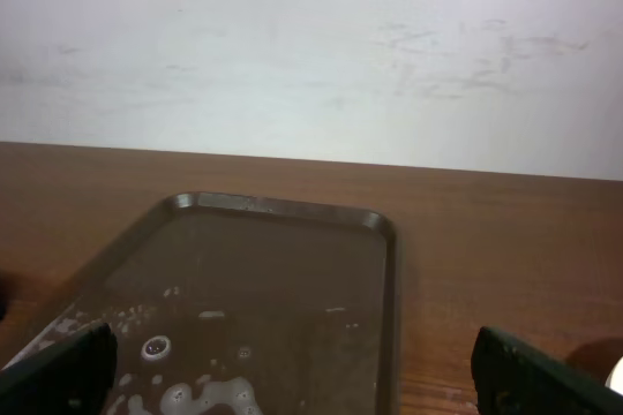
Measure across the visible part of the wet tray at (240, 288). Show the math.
Physical span ≈ 31.0 cm
Edge pixels: (55, 303), (396, 303)
Span in the image = 396 - 55 = 341 px
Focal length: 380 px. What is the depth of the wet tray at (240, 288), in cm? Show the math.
Depth = focal length · physical span / span in the image = 380 · 31.0 / 341 = 34.5 cm
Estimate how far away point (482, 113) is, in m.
0.55
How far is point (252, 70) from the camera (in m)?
0.59
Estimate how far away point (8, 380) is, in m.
0.06
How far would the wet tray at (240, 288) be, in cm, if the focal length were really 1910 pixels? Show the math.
Depth = focal length · physical span / span in the image = 1910 · 31.0 / 341 = 173.6 cm
